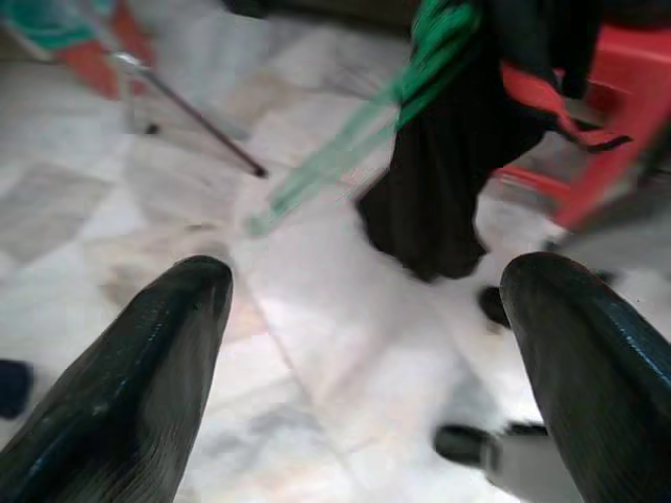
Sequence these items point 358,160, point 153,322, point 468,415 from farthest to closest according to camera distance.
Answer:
point 358,160, point 468,415, point 153,322

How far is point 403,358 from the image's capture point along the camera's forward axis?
2.852 feet

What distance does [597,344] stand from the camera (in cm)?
6.6

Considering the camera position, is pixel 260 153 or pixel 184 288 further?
pixel 260 153

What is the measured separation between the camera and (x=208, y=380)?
0.090 metres

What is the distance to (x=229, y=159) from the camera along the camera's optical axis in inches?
41.31

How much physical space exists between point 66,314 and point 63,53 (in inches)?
23.97

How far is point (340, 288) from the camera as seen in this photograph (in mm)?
928

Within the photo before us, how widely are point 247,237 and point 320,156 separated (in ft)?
0.864

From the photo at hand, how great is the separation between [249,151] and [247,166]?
0.139 feet

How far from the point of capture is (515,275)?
0.095m

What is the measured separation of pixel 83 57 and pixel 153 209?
38.7 centimetres

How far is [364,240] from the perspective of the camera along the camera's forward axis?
3.146 ft

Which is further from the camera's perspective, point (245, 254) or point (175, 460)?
point (245, 254)

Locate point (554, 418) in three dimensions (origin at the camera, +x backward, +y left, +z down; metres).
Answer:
(-0.080, -0.041, 0.032)

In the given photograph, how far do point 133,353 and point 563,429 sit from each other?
0.075 meters

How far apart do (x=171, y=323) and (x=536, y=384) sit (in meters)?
0.072

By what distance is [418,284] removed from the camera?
0.916 m

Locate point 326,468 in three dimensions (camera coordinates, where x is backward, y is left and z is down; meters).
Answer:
(-0.815, 0.028, 0.423)

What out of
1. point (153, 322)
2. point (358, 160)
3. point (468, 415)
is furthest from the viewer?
point (358, 160)

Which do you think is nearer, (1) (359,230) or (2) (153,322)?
(2) (153,322)

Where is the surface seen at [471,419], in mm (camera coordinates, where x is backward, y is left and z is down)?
(-821, -253, 330)

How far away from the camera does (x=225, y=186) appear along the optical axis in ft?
3.368
